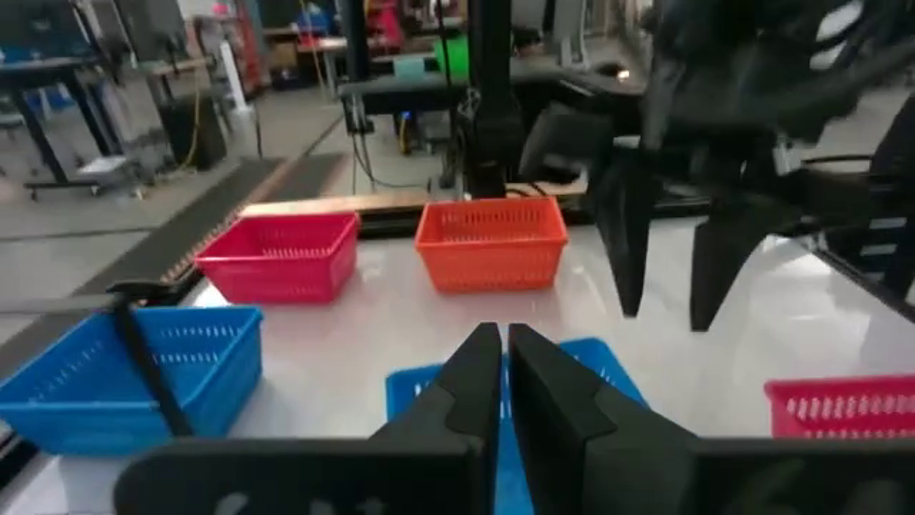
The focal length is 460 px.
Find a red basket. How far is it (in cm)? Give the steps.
Location: (280, 259)
Endpoints: (196, 258), (355, 258)
Span in the image = 355 - 196 = 159 px
Actual span ≈ 16.1 cm
Distance = focal length · actual span / span in the image = 460 · 16.1 / 159 = 46.6 cm
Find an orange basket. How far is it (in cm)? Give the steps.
Location: (491, 242)
Endpoints: (416, 248), (566, 241)
Span in the image = √((566 - 416)² + (248 - 241)²) = 150 px
Actual span ≈ 14.7 cm
Distance = focal length · actual span / span in the image = 460 · 14.7 / 150 = 45.1 cm
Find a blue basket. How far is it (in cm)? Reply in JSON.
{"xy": [77, 405], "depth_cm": 29.3}
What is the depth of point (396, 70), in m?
0.992
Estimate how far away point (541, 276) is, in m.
0.475
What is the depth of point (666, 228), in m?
0.590
